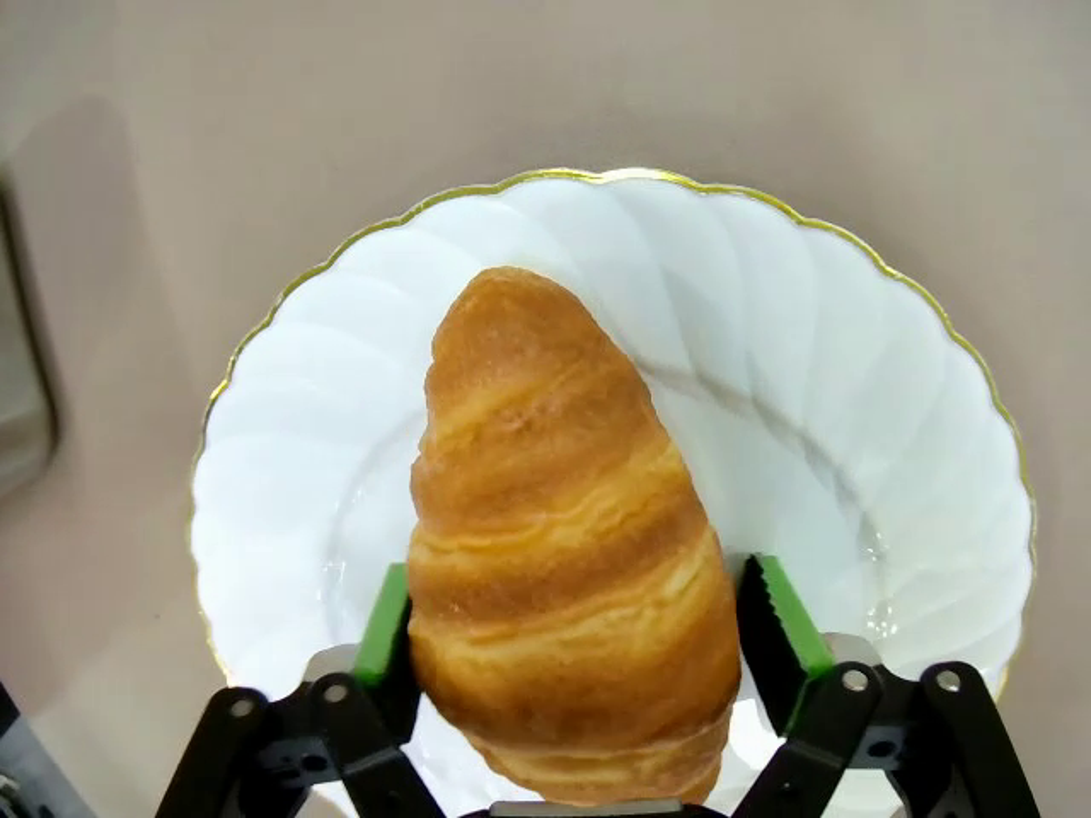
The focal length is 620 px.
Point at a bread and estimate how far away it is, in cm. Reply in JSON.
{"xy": [556, 510], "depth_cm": 10.0}
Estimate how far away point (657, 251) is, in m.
0.115
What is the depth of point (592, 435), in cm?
10.1
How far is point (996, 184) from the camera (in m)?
0.107
